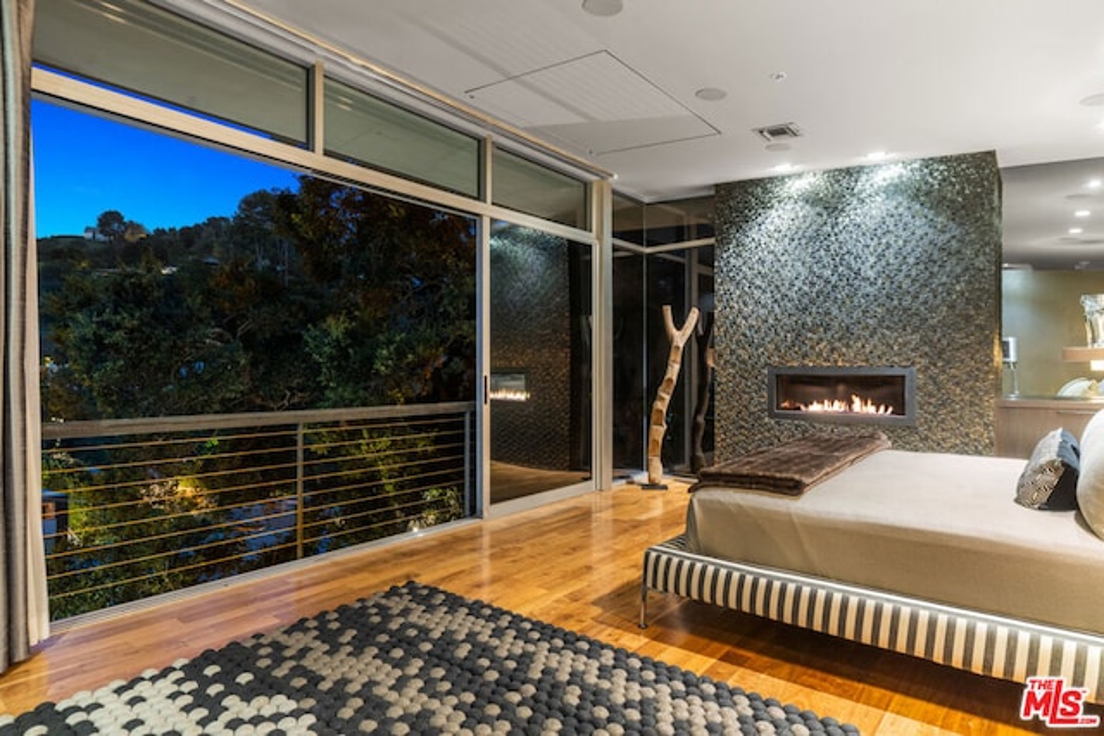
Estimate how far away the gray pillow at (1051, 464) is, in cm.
232.2
